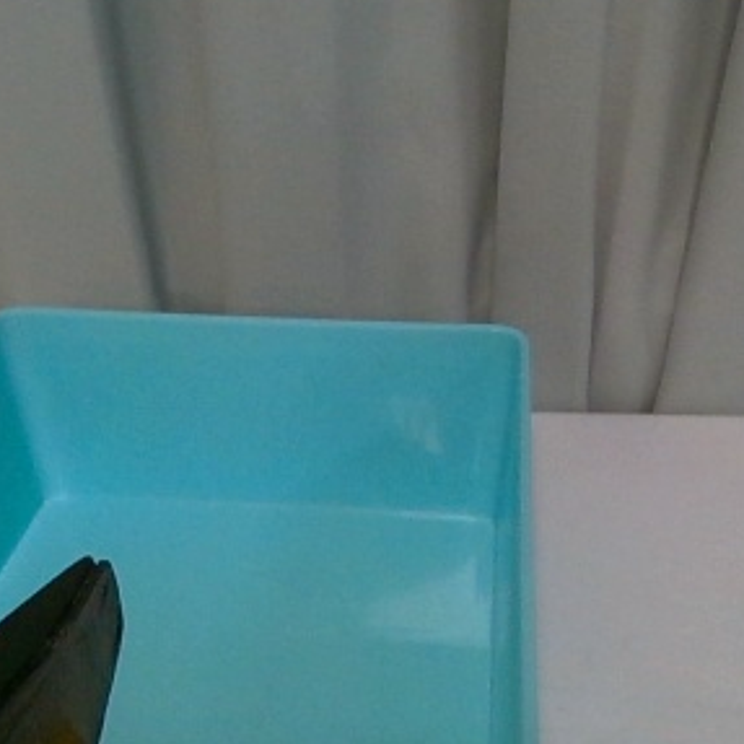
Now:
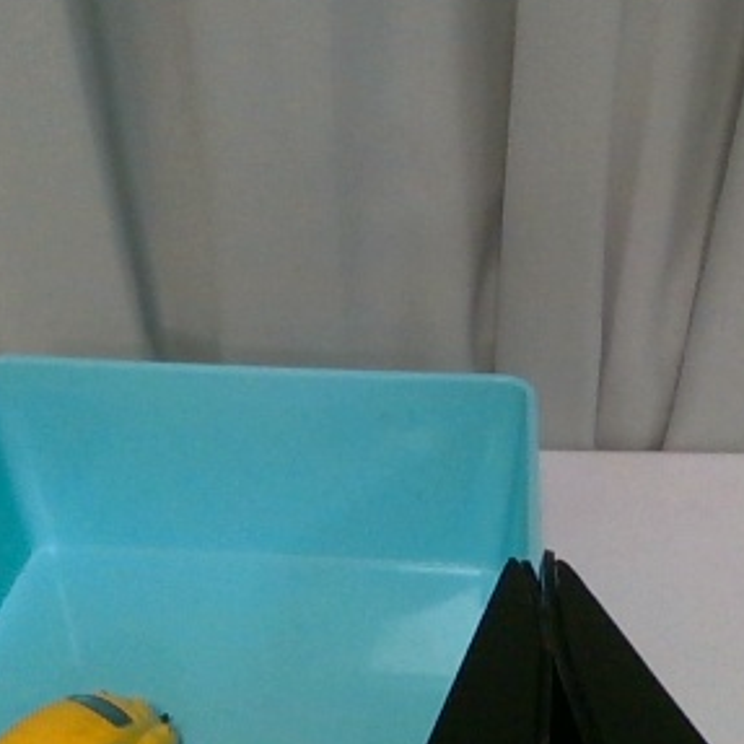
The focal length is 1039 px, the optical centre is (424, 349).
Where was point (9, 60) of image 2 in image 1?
[27, 24]
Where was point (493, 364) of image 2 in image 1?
[489, 321]
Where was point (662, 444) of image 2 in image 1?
[653, 406]
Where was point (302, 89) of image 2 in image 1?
[306, 54]
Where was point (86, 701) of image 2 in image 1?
hidden
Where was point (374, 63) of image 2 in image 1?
[375, 29]
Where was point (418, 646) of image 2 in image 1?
[415, 589]
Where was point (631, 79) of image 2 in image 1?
[620, 45]
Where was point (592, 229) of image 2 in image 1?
[583, 191]
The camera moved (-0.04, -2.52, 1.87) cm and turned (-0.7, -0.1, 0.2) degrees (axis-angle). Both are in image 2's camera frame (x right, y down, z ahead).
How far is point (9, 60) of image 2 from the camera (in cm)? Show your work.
In image 1: (27, 24)
Lens distortion: small
Without the rotation = (27, 24) rotated by (0.7, 0.1, -0.2) degrees = (26, 12)
Shift in y = 12 - 60 = -48 px
Pixels from centre = 12 - 349 = -337 px
Depth = (focal length · move down - pixels from centre · move ahead) / shift = (1039 · (-2.52) - (-337) · 1.87) / (-48) = (-2618.28 - (-630.19)) / (-48) = -1988.09 / (-48) = 41.4 cm
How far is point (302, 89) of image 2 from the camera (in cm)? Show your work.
In image 1: (306, 54)
Lens distortion: small
Without the rotation = (306, 54) rotated by (0.7, 0.1, -0.2) degrees = (306, 41)
Shift in y = 41 - 89 = -48 px
Pixels from centre = 41 - 349 = -308 px
Depth = (focal length · move down - pixels from centre · move ahead) / shift = (1039 · (-2.52) - (-308) · 1.87) / (-48) = (-2618.28 - (-575.96)) / (-48) = -2042.32 / (-48) = 42.5 cm
